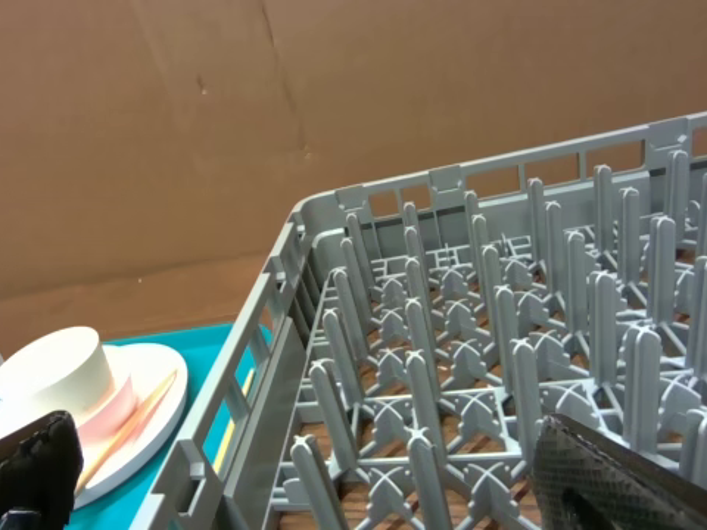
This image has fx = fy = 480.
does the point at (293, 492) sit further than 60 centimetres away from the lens No.
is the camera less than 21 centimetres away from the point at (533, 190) No.
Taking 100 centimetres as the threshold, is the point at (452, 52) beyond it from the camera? No.
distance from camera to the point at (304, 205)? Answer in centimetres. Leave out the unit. 48.3
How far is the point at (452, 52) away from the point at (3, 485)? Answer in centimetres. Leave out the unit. 55.1
